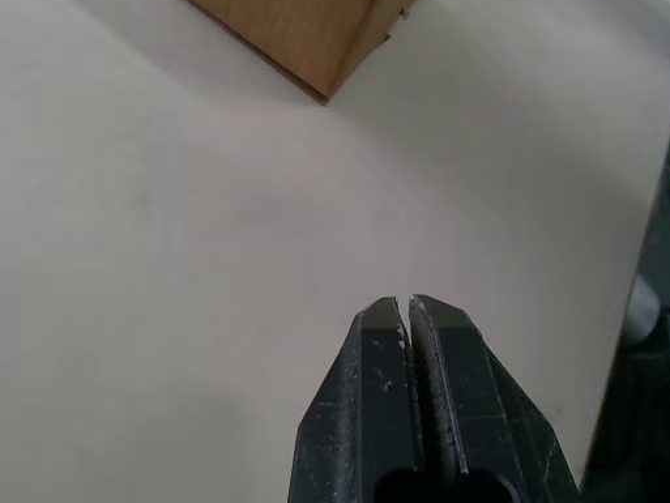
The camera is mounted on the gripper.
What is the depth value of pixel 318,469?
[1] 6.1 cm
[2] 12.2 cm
1

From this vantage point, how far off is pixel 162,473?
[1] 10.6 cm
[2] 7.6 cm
1

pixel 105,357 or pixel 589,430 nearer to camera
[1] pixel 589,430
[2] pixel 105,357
2

